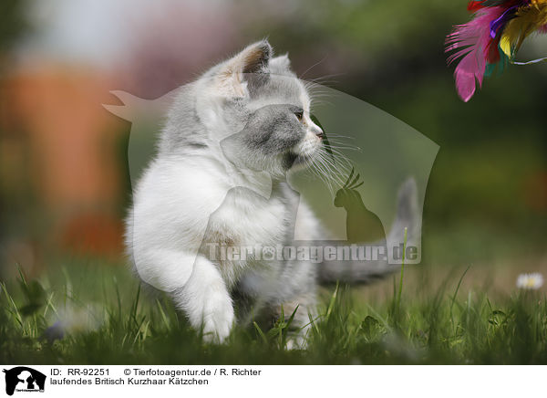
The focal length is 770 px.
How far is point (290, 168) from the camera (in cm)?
59.3
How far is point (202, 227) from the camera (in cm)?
55.4
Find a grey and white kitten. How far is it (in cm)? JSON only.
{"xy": [235, 196], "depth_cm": 56.9}
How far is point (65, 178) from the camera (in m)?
0.75
